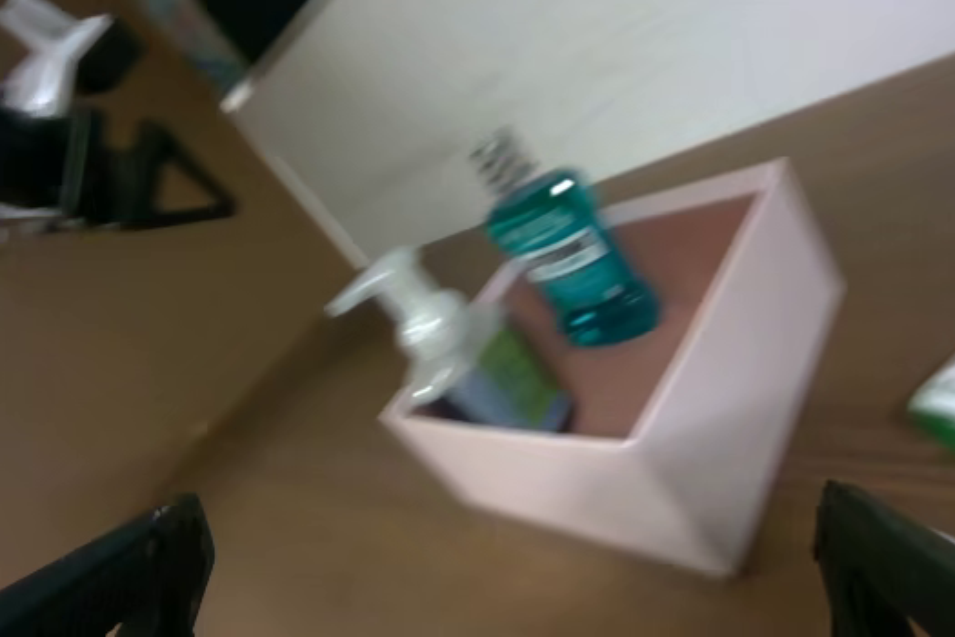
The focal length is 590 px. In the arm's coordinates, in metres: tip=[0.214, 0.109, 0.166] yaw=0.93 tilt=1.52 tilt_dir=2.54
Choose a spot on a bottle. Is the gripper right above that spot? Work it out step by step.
Bottle: pixel (544, 226)
Where the gripper would land: below the image
Gap right in the image ~ -0.009 m
Gap up in the image ~ 0.301 m
Image right, in the arm's axes = (cos(yaw), sin(yaw)) = (cos(0.93), sin(0.93)) = (0.598, 0.802)
Image up, in the arm's axes = (-sin(yaw), cos(yaw)) = (-0.802, 0.598)
Move = gap right * image right + gap up * image up = -0.009 * (0.598, 0.802) + 0.301 * (-0.802, 0.598) = (-0.247, 0.173) m
Target = tip + move = (0.214, 0.109) + (-0.247, 0.173) = (-0.033, 0.282) m
Distance to move = sqrt((-0.247)**2 + 0.173**2) = 0.302 m
Lined up (within 0.02 m)? 0.302 >= 0.02, so no
